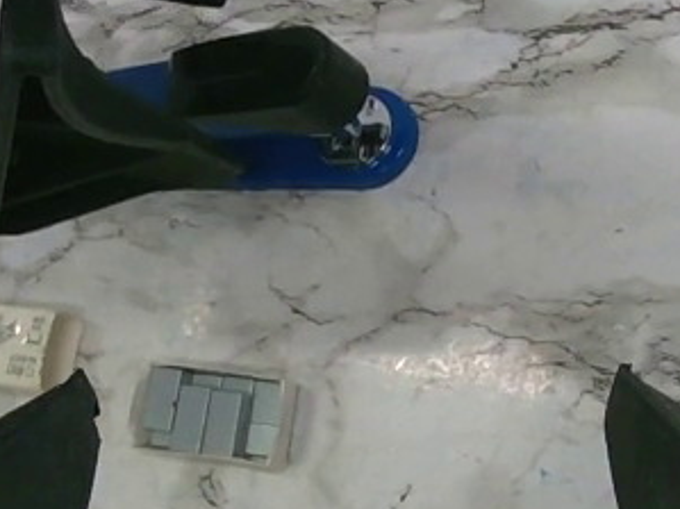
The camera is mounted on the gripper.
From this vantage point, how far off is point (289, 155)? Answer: It's about 0.314 m away.
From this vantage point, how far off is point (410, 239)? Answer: It's about 0.308 m away.
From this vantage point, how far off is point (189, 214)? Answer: It's about 0.345 m away.
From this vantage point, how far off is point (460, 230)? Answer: It's about 0.301 m away.
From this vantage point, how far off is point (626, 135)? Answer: It's about 0.289 m away.
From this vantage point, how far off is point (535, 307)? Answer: It's about 0.284 m away.
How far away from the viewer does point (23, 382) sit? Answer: Looks like 0.332 m.
